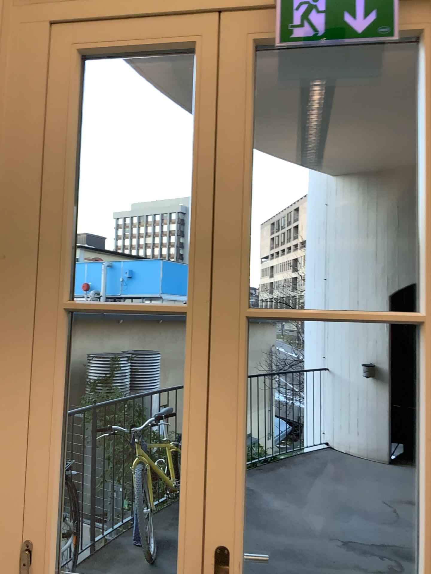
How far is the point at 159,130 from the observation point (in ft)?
10.6

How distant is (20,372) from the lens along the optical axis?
1.38 m

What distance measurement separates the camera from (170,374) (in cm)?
352

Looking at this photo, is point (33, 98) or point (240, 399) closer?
point (240, 399)

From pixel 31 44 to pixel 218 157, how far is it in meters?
0.69

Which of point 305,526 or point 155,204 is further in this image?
point 155,204

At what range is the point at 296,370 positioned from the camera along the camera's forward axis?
2.71m

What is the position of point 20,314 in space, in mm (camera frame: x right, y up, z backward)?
(-568, -97, -1397)

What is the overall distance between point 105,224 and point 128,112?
693 mm

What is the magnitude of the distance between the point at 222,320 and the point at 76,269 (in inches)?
42.3

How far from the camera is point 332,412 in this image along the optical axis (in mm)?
3117

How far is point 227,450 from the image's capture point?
4.18ft

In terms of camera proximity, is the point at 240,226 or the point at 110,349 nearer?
the point at 240,226

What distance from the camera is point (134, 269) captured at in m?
2.86

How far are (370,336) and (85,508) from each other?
232cm

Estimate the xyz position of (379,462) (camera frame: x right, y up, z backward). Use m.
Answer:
(1.27, -1.39, -3.67)

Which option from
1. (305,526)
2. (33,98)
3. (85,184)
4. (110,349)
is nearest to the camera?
(33,98)

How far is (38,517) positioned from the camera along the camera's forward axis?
135 cm

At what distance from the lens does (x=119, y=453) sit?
2.65m

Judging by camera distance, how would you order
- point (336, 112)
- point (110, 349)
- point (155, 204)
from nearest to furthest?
point (110, 349), point (155, 204), point (336, 112)

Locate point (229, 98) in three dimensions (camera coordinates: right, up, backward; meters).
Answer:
(0.04, 0.52, -1.36)

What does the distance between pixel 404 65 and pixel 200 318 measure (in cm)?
317

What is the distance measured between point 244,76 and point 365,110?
315cm
